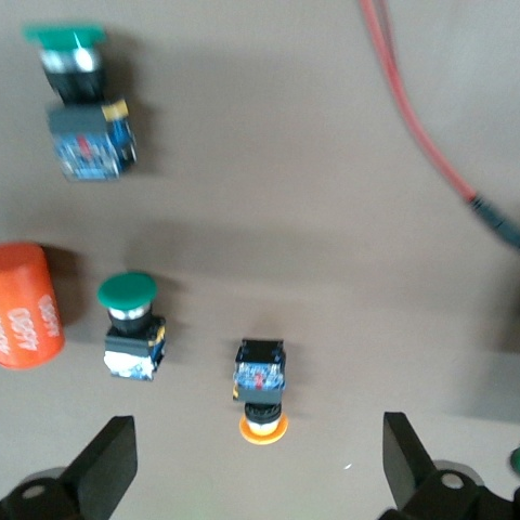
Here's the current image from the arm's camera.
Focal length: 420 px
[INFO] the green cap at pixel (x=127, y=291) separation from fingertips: 6.4in
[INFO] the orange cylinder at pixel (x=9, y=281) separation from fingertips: 8.1in
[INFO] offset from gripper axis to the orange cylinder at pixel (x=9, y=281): left: 6.7in, then up: 1.7in
